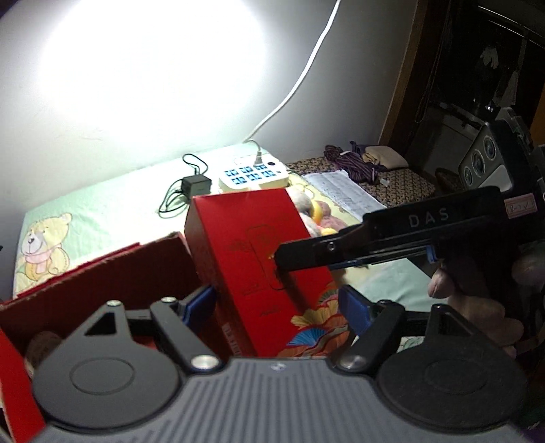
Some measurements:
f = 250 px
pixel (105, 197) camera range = 52.0 cm.
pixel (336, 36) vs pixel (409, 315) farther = Pixel (336, 36).
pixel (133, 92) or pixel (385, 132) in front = Pixel (133, 92).
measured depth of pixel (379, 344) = 6.9 cm.
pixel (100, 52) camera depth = 37.2 cm.
